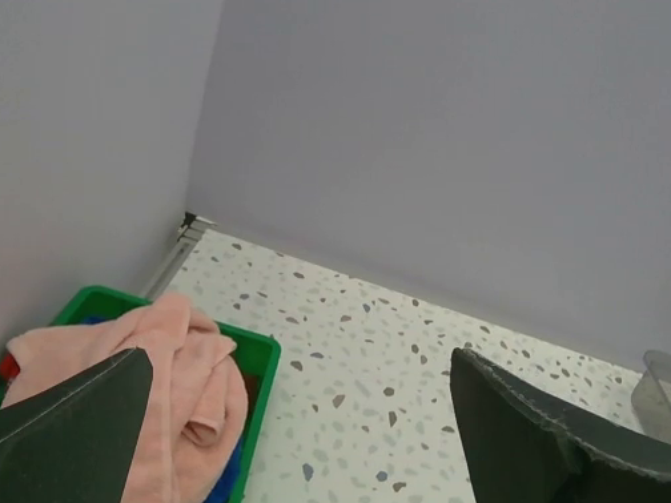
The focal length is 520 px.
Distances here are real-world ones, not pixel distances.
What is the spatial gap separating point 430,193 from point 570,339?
0.394m

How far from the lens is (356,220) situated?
35.24 inches

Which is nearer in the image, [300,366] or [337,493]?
[337,493]

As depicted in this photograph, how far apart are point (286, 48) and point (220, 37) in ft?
0.331

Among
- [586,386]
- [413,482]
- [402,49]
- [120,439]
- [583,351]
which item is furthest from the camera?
[583,351]

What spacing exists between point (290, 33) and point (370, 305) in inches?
16.96

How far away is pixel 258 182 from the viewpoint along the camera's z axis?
2.900ft

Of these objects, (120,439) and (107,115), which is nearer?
(120,439)

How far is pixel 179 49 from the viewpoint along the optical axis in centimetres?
66.1

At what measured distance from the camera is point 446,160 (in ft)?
2.696

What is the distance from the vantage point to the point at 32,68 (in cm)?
39.1

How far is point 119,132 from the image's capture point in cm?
56.8

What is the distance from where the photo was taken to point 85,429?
105 millimetres

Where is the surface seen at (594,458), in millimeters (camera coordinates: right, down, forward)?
(37, 30, 73)

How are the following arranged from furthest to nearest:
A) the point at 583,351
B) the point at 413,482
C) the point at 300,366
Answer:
the point at 583,351
the point at 300,366
the point at 413,482

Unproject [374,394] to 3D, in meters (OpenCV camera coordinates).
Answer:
(0.053, 0.192, 0.691)

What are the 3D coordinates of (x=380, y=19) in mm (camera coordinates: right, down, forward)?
(62, -322, 733)

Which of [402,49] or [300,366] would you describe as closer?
[300,366]

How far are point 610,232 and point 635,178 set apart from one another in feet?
0.306

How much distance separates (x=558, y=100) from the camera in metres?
0.755

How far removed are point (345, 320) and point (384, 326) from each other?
64 millimetres

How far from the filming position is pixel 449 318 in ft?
2.915

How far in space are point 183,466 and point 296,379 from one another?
26.8 centimetres
